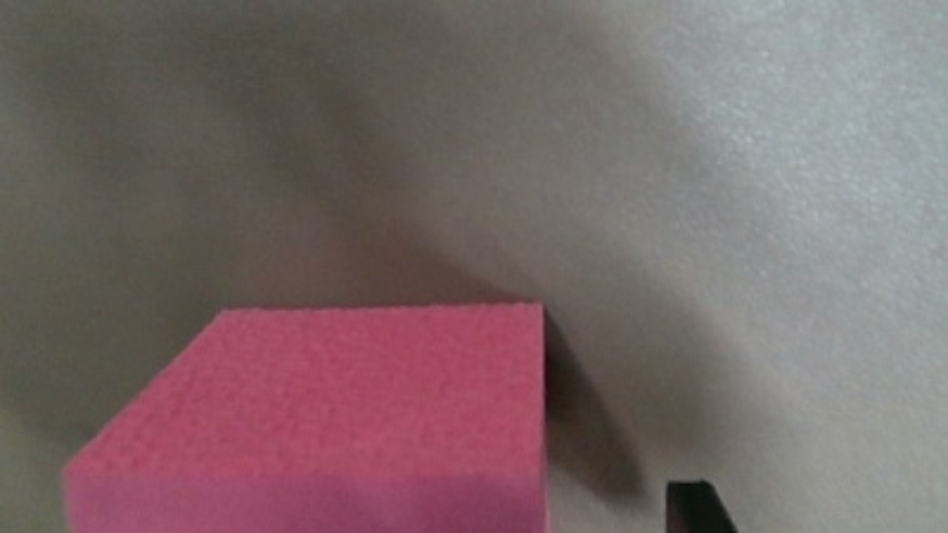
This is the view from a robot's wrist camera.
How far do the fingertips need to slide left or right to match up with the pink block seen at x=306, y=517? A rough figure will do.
1 cm to the left.
